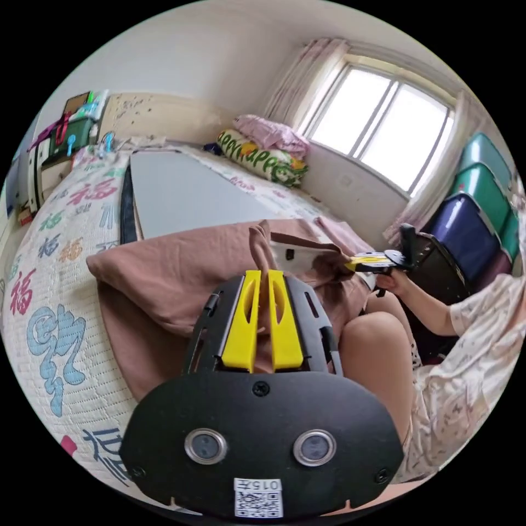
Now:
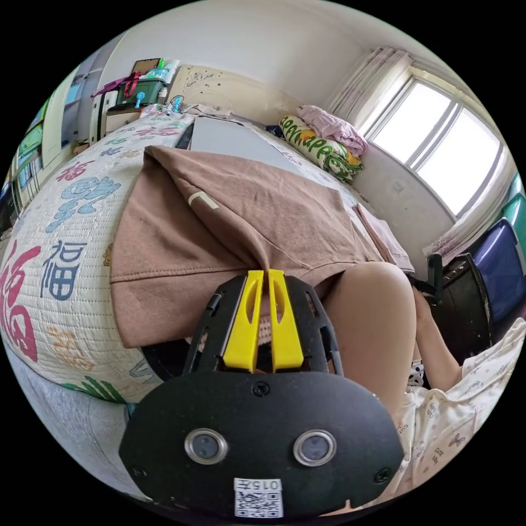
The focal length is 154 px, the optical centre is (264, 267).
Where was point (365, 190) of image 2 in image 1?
[315, 191]
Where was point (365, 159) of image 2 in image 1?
[309, 160]
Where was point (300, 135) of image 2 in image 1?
[241, 149]
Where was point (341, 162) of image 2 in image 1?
[287, 169]
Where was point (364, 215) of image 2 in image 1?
[326, 226]
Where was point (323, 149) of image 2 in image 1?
[268, 161]
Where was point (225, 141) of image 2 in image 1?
[172, 188]
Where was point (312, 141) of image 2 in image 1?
[255, 154]
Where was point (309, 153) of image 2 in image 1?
[254, 168]
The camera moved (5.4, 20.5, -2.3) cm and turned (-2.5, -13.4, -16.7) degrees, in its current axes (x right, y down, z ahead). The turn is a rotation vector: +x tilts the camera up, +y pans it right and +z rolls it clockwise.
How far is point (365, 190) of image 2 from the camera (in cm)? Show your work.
Match in image 1: (315, 191)
Lens distortion: too large to triangulate
Depth by eye ≈ 173.1 cm
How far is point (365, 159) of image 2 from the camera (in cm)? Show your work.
Match in image 1: (309, 160)
Lens distortion: too large to triangulate
Depth by eye ≈ 158.8 cm
